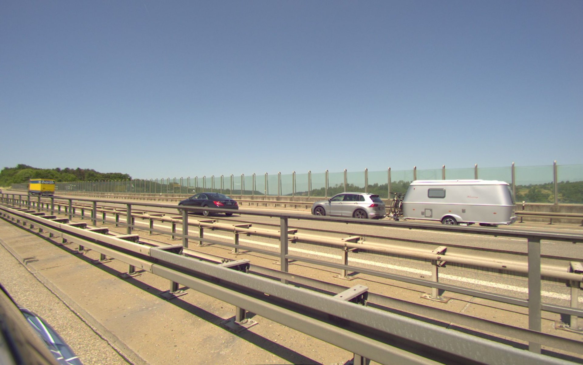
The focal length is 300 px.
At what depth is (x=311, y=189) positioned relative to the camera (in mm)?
29000

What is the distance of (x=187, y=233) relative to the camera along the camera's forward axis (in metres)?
10.8

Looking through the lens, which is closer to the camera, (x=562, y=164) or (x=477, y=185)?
(x=477, y=185)

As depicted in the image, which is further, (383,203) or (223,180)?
(223,180)

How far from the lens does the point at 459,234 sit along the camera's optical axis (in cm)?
1233

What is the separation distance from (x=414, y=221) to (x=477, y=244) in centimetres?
501

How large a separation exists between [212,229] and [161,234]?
11.0ft

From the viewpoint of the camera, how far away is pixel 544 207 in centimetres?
1132

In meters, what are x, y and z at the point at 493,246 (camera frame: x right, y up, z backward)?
(6.21, -1.89, -9.11)

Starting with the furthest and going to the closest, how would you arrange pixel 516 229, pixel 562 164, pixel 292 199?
pixel 292 199
pixel 562 164
pixel 516 229

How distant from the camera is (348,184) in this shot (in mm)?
26394

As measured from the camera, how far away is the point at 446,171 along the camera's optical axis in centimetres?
2130

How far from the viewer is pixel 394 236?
10939 mm

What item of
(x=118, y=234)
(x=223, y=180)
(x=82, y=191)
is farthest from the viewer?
(x=82, y=191)

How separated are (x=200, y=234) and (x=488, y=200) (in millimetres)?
11485

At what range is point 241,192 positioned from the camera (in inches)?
1408

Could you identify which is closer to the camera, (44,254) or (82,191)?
(44,254)

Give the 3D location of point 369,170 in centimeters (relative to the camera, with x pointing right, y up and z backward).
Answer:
(689, 88, -2519)

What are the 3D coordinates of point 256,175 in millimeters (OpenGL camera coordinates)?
(-3464, 716, -34507)

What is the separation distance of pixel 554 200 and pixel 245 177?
94.6ft

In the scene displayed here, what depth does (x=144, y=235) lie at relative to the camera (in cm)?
917

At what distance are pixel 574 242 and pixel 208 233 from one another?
12593mm

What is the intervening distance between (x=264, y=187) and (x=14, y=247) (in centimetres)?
2644
